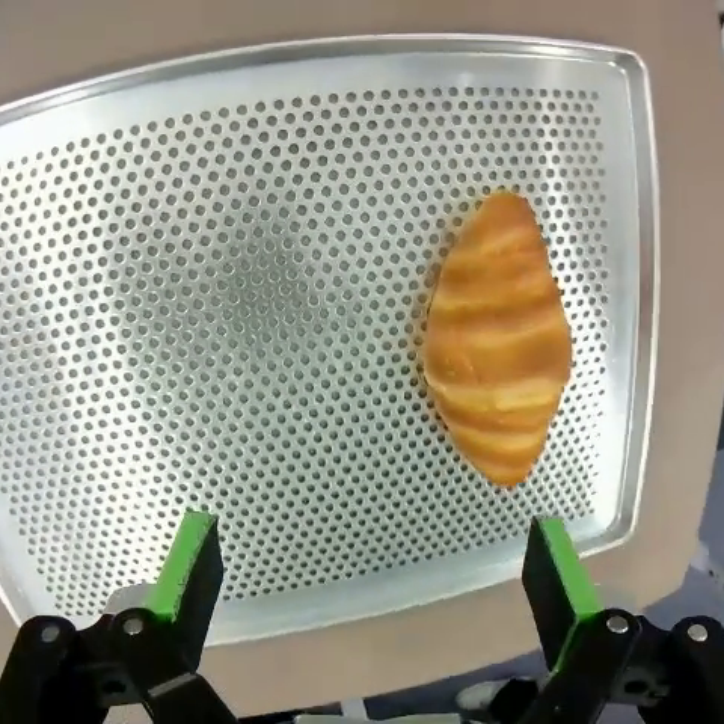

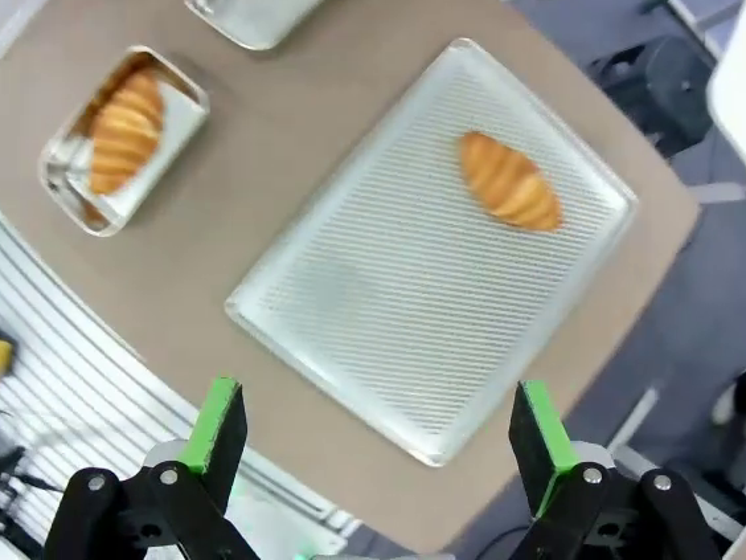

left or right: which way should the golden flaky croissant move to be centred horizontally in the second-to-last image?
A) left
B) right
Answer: A
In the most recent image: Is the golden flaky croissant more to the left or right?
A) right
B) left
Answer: A
